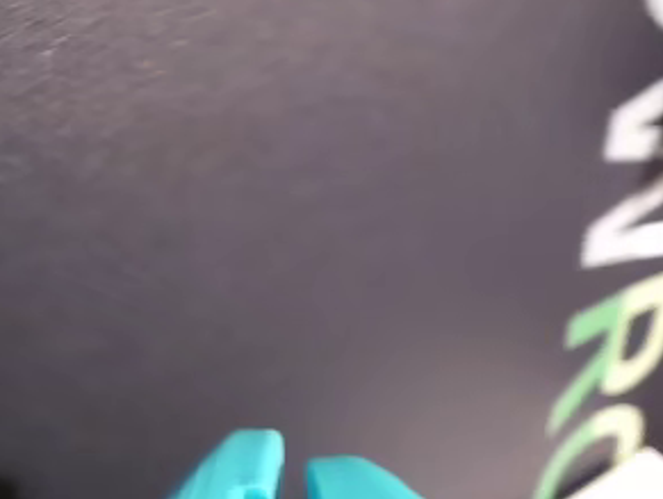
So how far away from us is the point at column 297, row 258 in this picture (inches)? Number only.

5.7

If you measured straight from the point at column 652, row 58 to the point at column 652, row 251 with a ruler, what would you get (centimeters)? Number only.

6.2

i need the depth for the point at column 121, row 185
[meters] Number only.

0.113

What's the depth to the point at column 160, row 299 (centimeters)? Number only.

12.6

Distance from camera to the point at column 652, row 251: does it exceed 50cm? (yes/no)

no

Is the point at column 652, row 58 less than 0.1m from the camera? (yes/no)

no

